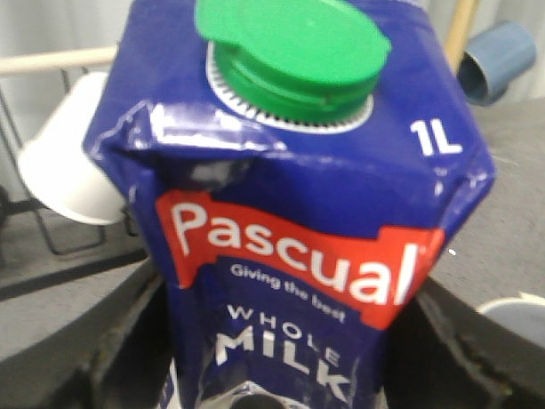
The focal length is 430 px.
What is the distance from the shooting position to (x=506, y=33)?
18.28 inches

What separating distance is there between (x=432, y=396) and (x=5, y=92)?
17.67 inches

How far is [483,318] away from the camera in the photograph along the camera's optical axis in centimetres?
8.1

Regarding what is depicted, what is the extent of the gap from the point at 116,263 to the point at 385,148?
1.214 ft

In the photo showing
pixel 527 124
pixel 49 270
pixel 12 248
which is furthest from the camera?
pixel 527 124

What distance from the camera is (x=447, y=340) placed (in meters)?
0.08

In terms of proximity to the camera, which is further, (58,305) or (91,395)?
(58,305)

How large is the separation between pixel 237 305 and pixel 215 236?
0.064ft

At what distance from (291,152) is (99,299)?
1.137ft

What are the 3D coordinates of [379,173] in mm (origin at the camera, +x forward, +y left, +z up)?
(63, -15, 4)

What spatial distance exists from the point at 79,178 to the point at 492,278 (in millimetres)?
350

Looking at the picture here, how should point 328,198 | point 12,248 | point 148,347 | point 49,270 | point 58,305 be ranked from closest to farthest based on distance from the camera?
point 328,198, point 148,347, point 58,305, point 49,270, point 12,248

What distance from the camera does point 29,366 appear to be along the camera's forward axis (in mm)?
68

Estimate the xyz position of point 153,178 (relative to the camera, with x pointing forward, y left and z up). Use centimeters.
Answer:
(6.6, 1.8, 0.4)

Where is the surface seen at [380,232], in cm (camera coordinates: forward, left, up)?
(6.8, -1.7, -0.4)

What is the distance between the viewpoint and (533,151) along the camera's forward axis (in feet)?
1.92

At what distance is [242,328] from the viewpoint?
93 mm

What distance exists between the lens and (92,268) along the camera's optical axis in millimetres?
388

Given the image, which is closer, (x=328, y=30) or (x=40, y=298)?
(x=328, y=30)

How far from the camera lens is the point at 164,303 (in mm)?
97

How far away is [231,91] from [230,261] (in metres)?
0.03

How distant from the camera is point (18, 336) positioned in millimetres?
334
